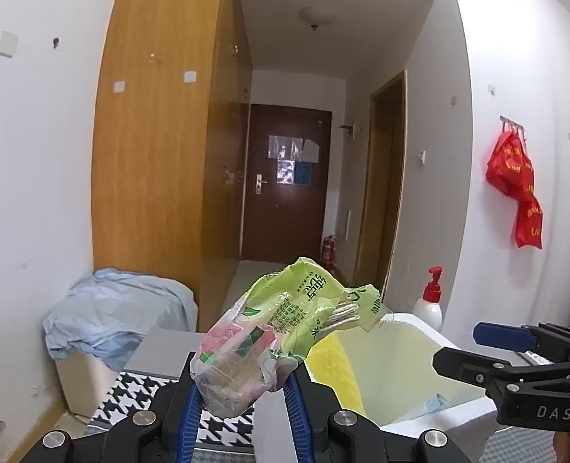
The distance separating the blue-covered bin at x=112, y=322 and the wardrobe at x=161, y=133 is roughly 0.87 meters.
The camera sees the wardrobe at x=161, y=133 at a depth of 1.30 meters.
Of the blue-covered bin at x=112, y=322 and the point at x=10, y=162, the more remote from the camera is the blue-covered bin at x=112, y=322.
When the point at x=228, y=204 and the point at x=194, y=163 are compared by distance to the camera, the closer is the point at x=194, y=163.
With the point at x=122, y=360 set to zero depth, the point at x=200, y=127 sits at 0.38 meters.
